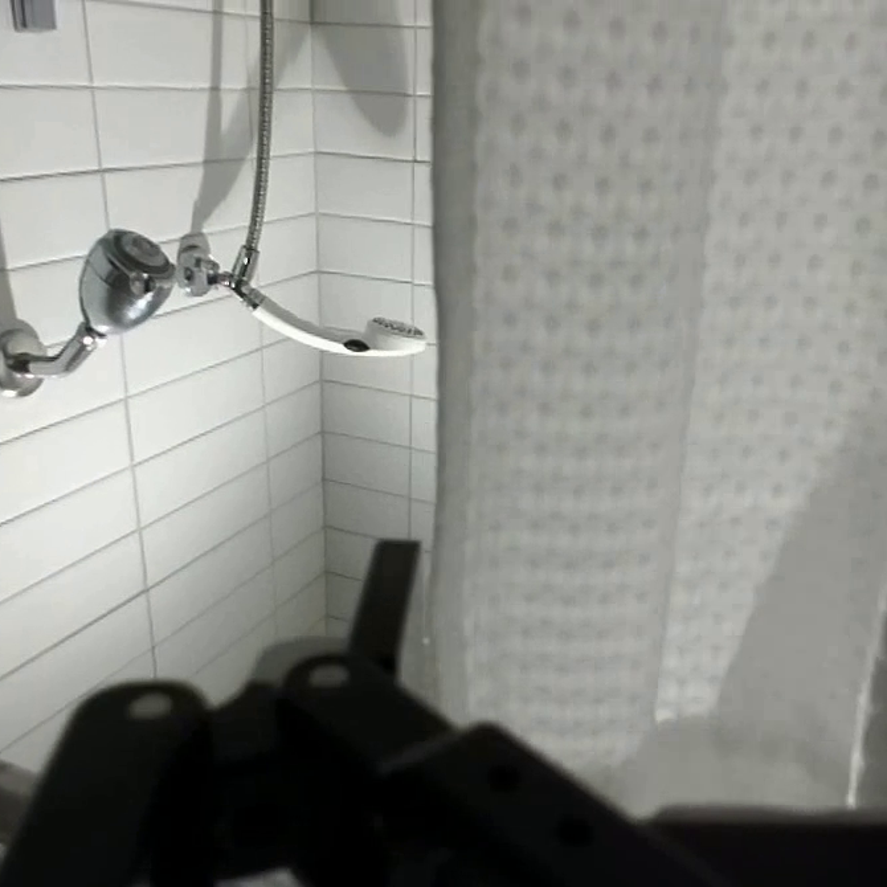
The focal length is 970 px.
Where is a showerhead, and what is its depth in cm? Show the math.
Location: (130, 269)
Edges: (91, 329), (150, 241)
Size in pixels = √((150 - 91)² + (329 - 241)²) = 106 px
Real size ≈ 9.0 cm
Depth = focal length · real size / size in pixels = 970 · 9.0 / 106 = 82.4 cm
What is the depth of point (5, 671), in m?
0.921
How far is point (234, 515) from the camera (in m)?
1.209
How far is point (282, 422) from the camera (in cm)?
126.9
